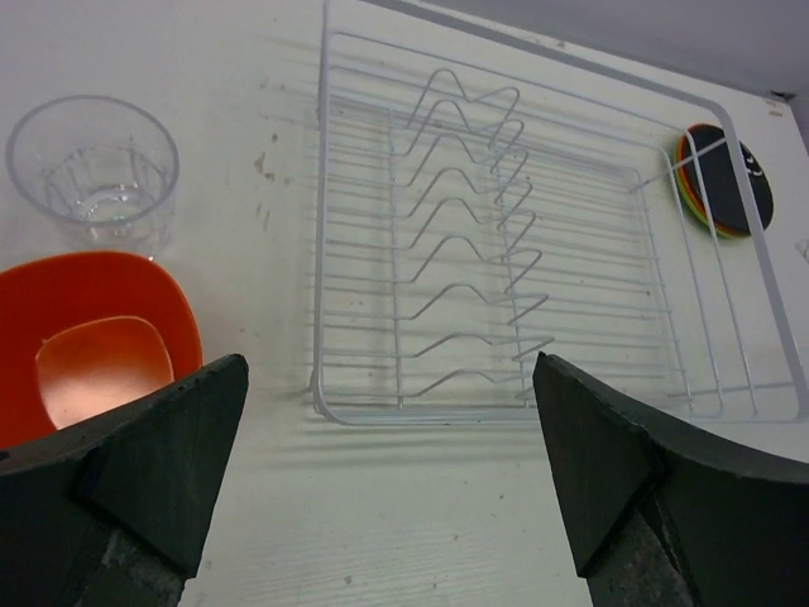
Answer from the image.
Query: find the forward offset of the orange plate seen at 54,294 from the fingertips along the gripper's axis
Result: 118 mm
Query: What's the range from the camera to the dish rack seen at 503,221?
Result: 481 mm
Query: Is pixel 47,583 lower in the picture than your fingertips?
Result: yes
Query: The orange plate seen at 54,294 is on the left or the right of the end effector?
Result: left
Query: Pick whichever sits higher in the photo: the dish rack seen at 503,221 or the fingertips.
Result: the dish rack seen at 503,221
